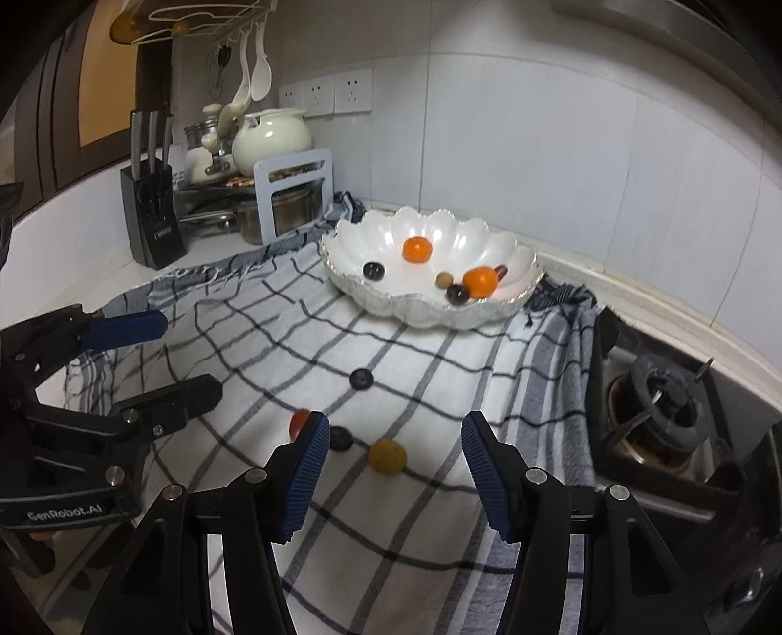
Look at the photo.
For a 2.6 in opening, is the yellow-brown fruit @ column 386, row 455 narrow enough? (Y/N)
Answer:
Y.
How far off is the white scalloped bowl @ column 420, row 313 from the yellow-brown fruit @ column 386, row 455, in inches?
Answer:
5.4 in.
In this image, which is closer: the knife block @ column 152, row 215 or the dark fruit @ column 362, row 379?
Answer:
The dark fruit.
